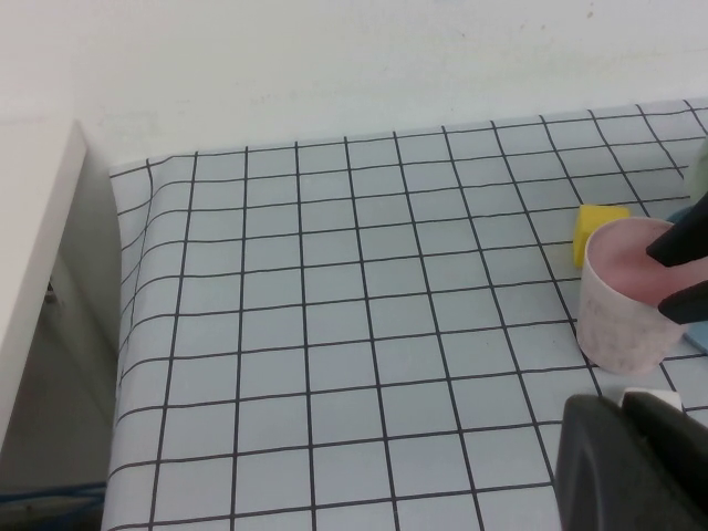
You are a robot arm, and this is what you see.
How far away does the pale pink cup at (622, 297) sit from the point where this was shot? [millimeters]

~432 mm

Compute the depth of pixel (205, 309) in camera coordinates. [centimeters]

~56.0 cm

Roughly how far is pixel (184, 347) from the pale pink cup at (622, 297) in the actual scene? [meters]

~0.324 m

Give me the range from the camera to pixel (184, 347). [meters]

~0.531 m

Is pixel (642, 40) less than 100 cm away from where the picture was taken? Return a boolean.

true

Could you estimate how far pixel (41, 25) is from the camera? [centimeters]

~62.1 cm

